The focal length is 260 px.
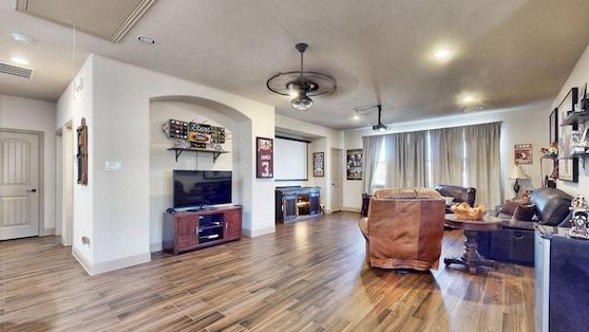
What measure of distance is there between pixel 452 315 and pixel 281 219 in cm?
480

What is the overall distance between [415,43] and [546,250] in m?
2.26

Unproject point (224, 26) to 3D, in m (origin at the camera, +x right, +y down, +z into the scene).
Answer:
(-0.67, -1.35, 2.65)

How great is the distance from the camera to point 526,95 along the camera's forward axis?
14.9ft

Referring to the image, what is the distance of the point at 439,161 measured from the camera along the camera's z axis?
21.5 feet

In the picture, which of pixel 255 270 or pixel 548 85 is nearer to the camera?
pixel 255 270

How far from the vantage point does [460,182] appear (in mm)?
6226

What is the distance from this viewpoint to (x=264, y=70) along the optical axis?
3661 millimetres

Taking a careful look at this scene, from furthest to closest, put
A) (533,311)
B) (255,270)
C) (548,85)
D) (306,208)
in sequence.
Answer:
(306,208) > (548,85) > (255,270) > (533,311)

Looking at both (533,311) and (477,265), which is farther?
(477,265)

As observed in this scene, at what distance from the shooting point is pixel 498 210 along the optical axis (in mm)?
4534

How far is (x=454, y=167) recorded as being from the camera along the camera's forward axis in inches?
249

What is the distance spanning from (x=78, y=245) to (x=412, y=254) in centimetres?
445

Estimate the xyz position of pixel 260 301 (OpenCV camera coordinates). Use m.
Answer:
(-0.32, 1.28, 2.46)

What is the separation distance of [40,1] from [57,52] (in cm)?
121

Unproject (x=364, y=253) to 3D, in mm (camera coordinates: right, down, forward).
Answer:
(1061, 1310, 3855)

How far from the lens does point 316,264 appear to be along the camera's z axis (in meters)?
3.42

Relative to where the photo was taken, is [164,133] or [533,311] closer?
[533,311]

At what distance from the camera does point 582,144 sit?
8.61ft

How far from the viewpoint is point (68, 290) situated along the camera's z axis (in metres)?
2.85

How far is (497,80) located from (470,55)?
4.24 ft

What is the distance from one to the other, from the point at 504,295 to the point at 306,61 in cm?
332

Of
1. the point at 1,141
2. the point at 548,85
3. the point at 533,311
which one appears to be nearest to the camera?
the point at 533,311
